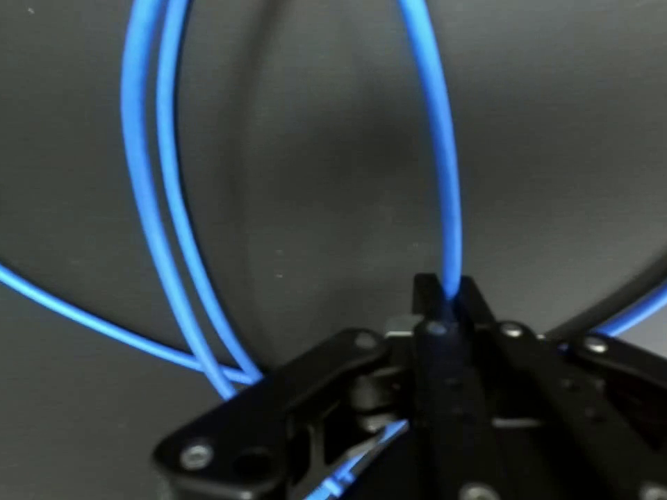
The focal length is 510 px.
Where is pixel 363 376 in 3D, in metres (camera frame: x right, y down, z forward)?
(0.007, 0.028, 0.113)

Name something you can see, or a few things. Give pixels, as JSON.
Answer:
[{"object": "cable", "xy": [451, 187]}]

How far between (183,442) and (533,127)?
0.144 m

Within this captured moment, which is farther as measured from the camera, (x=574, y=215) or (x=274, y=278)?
(x=274, y=278)

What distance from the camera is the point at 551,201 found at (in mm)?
181

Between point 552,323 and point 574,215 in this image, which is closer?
point 574,215

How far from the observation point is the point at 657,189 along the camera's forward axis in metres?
0.172

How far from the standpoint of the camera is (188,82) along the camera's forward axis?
0.606 feet

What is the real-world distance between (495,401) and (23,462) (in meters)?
0.320

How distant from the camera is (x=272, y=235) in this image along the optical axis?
210mm

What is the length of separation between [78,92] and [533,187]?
171 millimetres

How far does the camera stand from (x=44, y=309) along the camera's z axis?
25.4cm

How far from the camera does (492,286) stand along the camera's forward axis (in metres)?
0.202

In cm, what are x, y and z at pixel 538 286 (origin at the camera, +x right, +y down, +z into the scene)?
(8.1, 1.4, 19.9)

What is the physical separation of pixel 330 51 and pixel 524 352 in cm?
11.5

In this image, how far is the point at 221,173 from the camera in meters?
0.200

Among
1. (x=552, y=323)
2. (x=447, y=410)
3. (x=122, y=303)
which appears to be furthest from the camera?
(x=122, y=303)

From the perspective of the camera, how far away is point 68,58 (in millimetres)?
189
